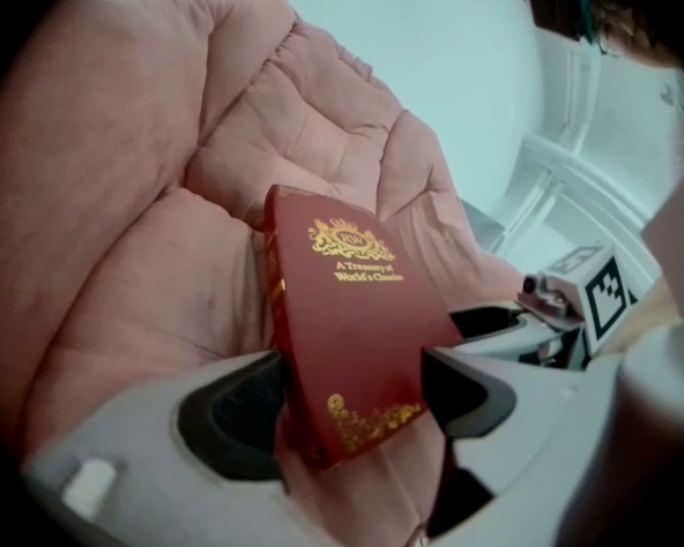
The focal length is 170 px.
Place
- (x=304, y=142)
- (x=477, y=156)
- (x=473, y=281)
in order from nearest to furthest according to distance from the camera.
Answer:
1. (x=473, y=281)
2. (x=304, y=142)
3. (x=477, y=156)

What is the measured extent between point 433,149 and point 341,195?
0.32 metres

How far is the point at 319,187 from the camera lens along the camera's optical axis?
321mm

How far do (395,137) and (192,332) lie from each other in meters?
0.58

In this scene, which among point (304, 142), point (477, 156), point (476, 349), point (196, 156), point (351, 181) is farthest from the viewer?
point (477, 156)

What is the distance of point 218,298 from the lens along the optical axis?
0.400 ft

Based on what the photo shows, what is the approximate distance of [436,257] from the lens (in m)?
0.28

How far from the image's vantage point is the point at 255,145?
222mm

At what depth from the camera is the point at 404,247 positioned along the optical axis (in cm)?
32.4

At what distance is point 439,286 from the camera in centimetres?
26.2

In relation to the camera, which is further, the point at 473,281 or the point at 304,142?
the point at 304,142

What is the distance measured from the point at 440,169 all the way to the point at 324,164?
0.989 ft

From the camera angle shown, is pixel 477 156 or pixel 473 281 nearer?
pixel 473 281

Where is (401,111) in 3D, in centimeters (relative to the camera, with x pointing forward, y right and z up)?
(39.3, 18.0, 49.3)

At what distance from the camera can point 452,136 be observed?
2.001ft

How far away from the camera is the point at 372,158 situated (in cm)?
38.7

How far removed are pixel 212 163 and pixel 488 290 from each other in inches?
17.00

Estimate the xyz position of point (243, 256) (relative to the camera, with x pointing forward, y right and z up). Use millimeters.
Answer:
(163, -100, 16)

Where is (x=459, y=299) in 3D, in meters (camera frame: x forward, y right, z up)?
(0.237, 0.180, -0.041)

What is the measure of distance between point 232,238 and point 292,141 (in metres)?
0.24

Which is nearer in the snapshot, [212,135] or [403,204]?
[212,135]

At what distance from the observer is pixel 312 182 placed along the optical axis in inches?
12.34

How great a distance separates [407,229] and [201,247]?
1.115ft
